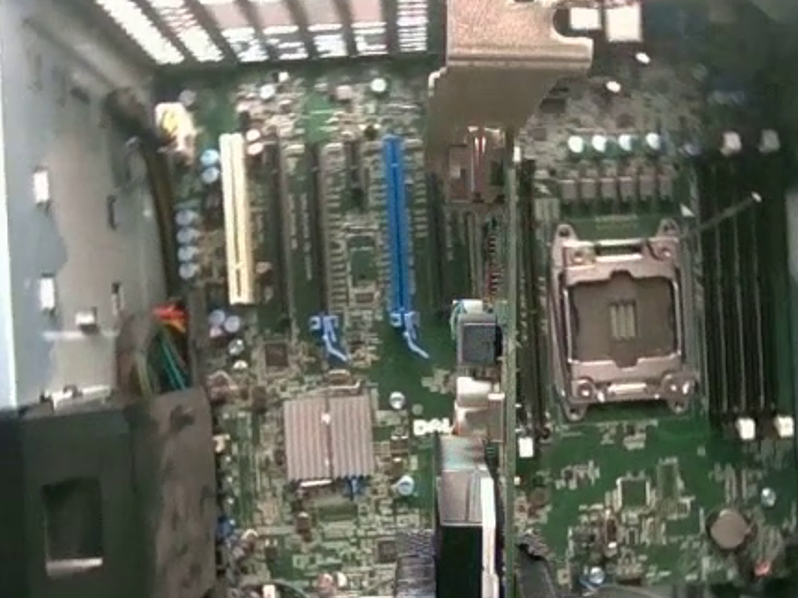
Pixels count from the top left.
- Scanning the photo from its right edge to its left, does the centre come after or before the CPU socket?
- after
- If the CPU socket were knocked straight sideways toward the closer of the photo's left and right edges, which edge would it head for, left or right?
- right
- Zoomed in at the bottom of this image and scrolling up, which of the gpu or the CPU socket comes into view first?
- the gpu
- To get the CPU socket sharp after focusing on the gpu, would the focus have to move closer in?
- no
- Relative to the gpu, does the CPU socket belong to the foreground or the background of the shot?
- the background
